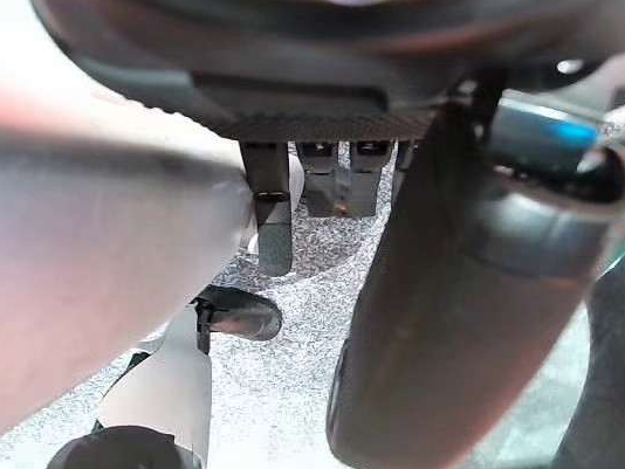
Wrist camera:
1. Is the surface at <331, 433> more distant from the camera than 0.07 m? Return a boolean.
true
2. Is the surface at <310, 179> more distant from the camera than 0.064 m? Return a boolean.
true
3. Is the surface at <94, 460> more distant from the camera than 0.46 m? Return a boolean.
false
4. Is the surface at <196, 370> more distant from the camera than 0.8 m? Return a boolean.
false
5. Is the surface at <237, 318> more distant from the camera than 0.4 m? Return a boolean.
true
